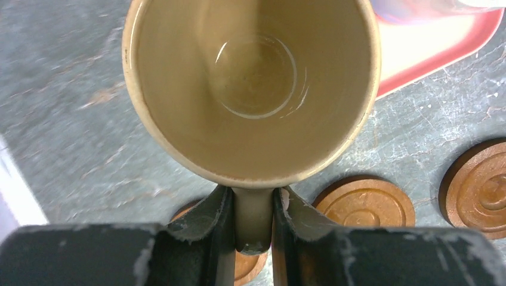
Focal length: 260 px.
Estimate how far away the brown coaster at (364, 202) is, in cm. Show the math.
True size ≈ 9.6 cm
Opposite edges: (315, 201), (411, 203)
Apparent size = √((411 - 315)² + (203 - 201)²) = 96 px
Depth = focal length × true size / apparent size = 260 × 9.6 / 96 = 26.0 cm
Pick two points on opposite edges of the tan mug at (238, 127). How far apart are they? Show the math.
True size ≈ 7.3 cm
Opposite edges: (146, 127), (360, 127)
Apparent size = 360 - 146 = 214 px
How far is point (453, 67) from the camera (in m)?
0.228
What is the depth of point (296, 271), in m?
0.063
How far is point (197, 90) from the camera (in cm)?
12.1
